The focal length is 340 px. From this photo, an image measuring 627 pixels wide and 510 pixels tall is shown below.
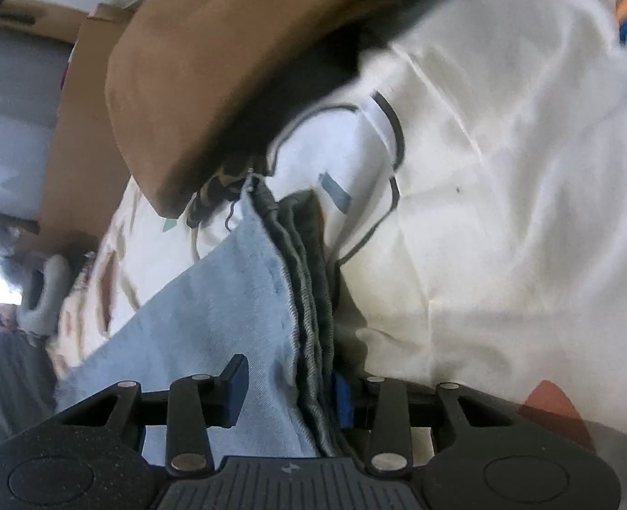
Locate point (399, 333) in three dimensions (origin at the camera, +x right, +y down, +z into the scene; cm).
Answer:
(3.3, 3.0, 12.5)

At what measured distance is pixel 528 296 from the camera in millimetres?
91

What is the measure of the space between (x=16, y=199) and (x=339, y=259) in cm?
112.6

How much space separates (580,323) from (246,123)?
0.211 meters

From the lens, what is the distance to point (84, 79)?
0.431m

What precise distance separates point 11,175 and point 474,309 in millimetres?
1096

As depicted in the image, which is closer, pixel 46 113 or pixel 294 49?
pixel 294 49

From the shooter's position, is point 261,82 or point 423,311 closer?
point 423,311

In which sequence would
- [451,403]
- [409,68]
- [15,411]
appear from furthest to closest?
[15,411], [409,68], [451,403]

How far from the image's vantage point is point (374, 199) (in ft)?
0.485

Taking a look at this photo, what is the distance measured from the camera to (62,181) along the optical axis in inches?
27.34

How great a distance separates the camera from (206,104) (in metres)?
0.187

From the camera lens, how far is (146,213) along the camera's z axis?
0.443m

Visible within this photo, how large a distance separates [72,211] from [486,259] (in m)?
1.069

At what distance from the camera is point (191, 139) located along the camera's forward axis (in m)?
0.204

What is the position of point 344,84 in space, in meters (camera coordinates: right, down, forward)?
(0.018, -0.094, 0.170)

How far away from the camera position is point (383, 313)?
13.3 cm

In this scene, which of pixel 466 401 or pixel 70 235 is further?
pixel 70 235

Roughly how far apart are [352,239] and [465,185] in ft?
0.188

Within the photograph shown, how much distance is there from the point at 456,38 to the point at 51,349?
1.241 metres

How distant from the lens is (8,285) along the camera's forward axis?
0.870 metres

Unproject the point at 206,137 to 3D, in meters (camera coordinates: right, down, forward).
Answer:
(-0.066, -0.076, 0.199)

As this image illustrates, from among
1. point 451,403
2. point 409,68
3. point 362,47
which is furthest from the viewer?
point 362,47
